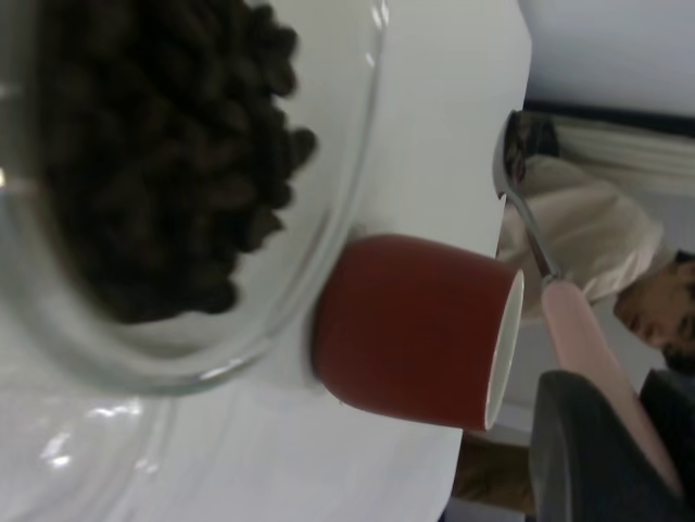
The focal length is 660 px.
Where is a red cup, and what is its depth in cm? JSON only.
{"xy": [413, 325], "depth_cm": 30.8}
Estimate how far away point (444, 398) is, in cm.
30.7
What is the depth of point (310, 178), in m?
0.300
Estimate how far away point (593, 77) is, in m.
0.908
